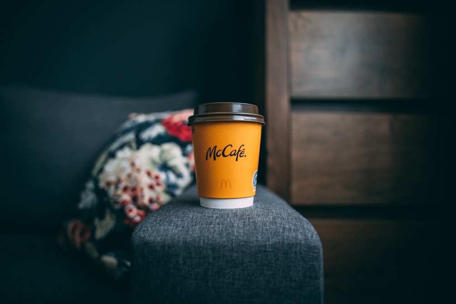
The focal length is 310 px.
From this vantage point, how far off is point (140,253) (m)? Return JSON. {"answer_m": 0.305}
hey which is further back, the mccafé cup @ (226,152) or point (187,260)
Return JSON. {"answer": "mccaf\u00e9 cup @ (226,152)"}
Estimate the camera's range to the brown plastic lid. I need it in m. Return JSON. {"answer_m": 0.356}
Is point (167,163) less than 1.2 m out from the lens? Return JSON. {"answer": true}
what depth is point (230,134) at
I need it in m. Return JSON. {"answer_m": 0.363}
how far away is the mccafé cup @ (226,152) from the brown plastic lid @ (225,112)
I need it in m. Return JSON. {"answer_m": 0.048}
